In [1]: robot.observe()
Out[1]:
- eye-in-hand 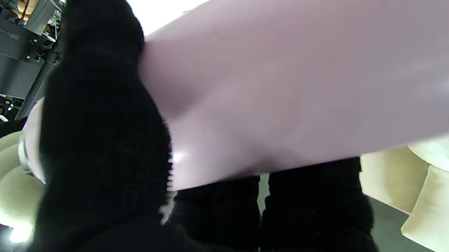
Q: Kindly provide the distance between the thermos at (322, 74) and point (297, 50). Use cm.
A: 1.0 centimeters
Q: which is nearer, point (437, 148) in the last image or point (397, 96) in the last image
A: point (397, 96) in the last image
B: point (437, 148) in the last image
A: A
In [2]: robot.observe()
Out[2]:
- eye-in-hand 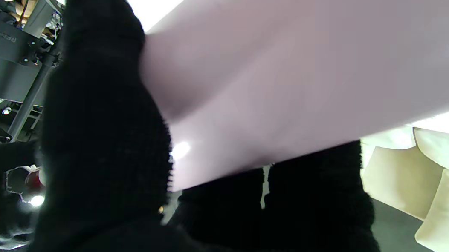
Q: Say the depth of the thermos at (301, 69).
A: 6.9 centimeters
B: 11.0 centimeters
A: A
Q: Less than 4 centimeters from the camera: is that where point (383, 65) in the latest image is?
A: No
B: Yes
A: A
